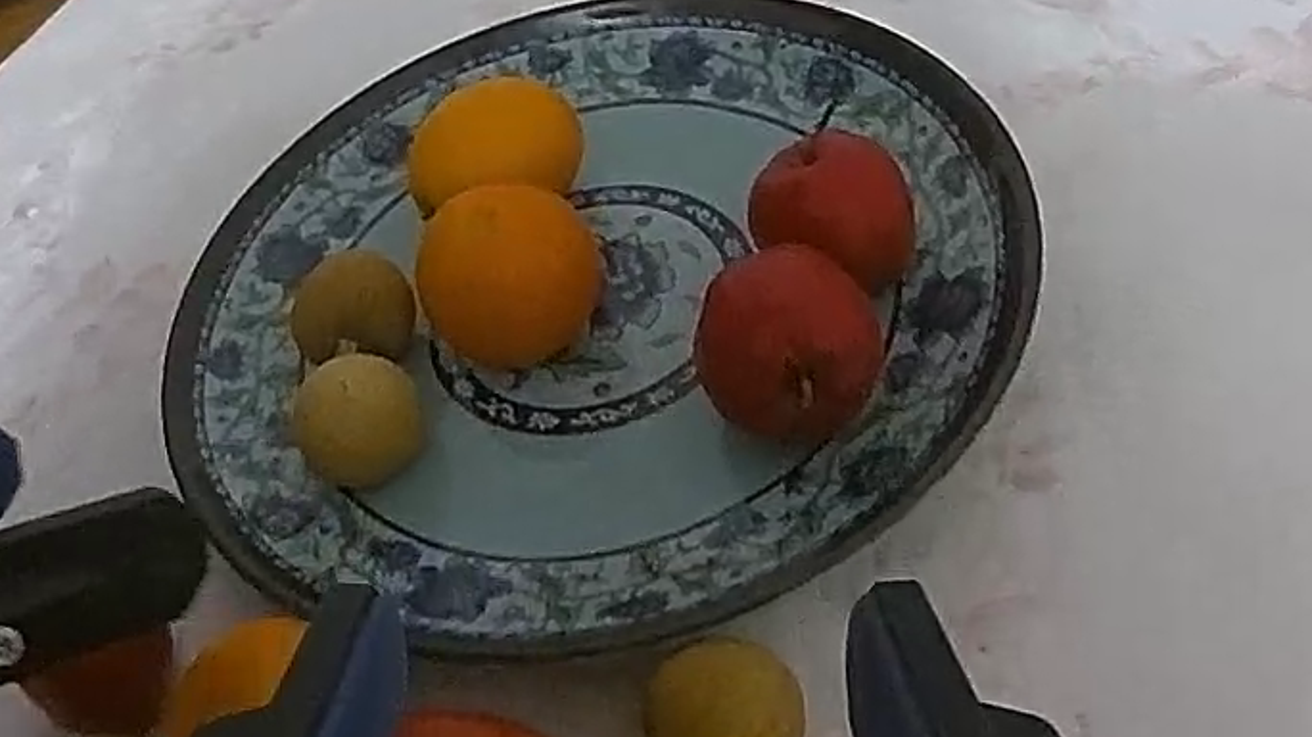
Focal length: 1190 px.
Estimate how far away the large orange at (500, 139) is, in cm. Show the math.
Real size ≈ 3.7 cm
Edge pixels: (410, 153), (582, 127)
Size in pixels = √((582 - 410)² + (153 - 127)²) = 174 px
Distance from the camera = focal length · real size / size in pixels = 1190 · 3.7 / 174 = 25.3 cm
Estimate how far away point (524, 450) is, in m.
0.217
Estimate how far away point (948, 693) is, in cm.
9.7
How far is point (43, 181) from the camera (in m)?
0.335
